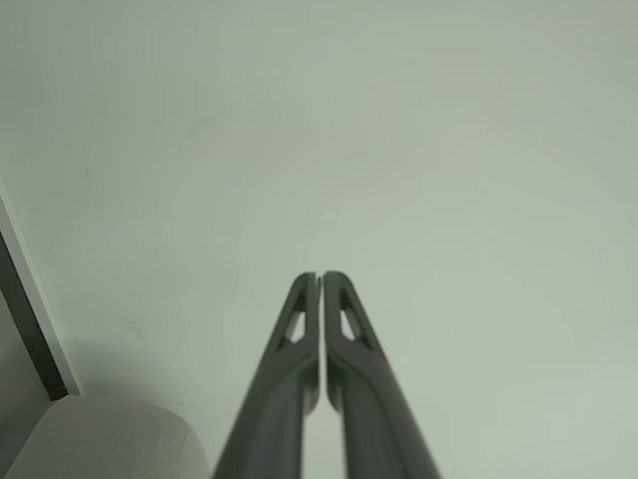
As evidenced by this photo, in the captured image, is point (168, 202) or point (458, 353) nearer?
point (168, 202)

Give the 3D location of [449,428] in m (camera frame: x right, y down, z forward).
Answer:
(0.273, 0.396, 0.879)

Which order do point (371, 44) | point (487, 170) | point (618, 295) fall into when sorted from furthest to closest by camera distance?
point (618, 295)
point (487, 170)
point (371, 44)

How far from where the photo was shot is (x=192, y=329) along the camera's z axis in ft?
2.442

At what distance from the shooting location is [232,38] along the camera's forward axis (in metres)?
0.521

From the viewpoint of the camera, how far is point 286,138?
1.912 ft

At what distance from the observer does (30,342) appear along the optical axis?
0.746m

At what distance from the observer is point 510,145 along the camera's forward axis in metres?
0.595

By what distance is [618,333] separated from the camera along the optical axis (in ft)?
2.478

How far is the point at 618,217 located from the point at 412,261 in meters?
0.317

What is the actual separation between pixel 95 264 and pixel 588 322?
0.847 m

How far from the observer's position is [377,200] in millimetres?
631

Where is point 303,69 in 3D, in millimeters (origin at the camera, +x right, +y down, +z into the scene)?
(-20, -215, 541)

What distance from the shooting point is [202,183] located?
612 mm

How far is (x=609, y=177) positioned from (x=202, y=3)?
0.602 meters

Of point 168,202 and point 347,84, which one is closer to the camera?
point 347,84

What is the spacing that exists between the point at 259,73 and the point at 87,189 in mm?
306

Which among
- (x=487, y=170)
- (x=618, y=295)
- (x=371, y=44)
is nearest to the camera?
(x=371, y=44)

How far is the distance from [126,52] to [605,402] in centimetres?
104.4

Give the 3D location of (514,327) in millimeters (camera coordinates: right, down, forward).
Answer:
(345, 157, 751)

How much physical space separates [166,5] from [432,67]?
333mm

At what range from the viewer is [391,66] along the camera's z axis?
54.2 centimetres

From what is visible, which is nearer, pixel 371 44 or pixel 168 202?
pixel 371 44
